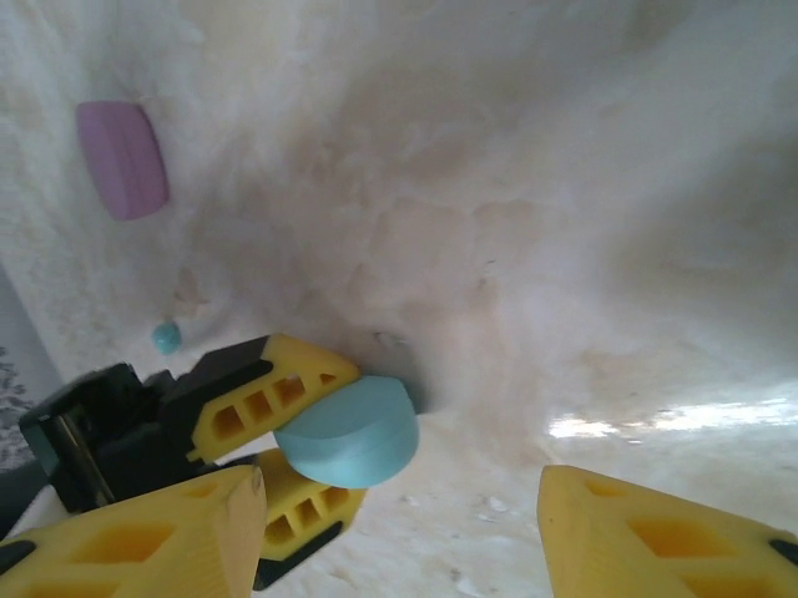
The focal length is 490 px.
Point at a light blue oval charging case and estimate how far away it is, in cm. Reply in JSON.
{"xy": [353, 439], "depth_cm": 15.9}
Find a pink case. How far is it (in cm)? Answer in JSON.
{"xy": [115, 130], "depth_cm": 23.4}
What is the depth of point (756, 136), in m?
0.093
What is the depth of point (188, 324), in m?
0.306
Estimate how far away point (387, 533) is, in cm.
23.8
